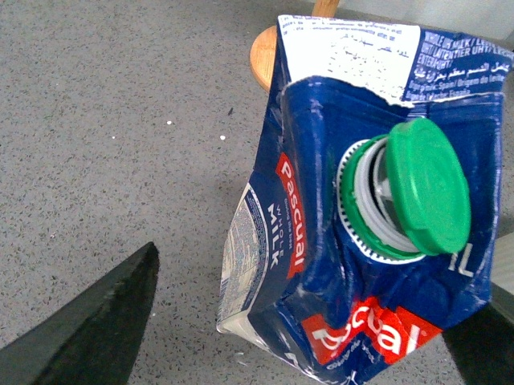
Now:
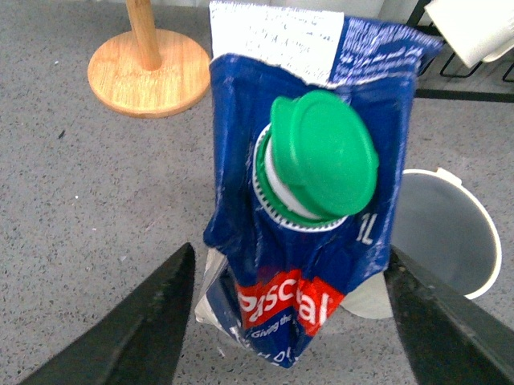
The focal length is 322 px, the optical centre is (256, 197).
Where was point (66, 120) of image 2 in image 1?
[233, 99]
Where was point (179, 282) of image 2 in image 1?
on the gripper
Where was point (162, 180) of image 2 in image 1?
hidden
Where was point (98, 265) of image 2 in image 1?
hidden
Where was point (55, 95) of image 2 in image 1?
[221, 74]
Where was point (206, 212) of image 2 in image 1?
hidden
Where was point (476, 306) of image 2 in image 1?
on the gripper
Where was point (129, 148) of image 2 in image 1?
hidden
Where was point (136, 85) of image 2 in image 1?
hidden
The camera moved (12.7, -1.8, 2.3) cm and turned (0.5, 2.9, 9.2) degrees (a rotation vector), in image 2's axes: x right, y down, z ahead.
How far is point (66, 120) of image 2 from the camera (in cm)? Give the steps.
Same point in image 1: (233, 99)
Lens distortion: small
Without the rotation = (233, 99) rotated by (-0.5, -2.9, -9.2) degrees = (201, 108)
Parallax in x = 201 − 66 = 135 px
Pixels from centre = 201 − 256 = -55 px
Depth = (focal length × move right − pixels from centre × move ahead) / parallax = (322 × 12.7 − (-55) × 2.3) / 135 = (4089.4 − (-126.5)) / 135 = 4215.9 / 135 = 31.2 cm
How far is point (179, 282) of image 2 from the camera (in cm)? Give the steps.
Same point in image 1: it moves with the camera, so can't triangulate
Depth by eye ≈ 8.3 cm
